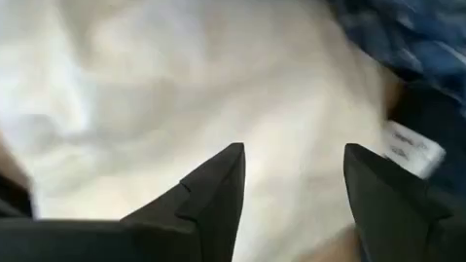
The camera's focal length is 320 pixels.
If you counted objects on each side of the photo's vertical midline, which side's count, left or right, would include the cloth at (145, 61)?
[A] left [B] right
[A] left

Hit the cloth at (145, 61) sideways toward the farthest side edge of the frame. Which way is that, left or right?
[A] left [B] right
[B] right

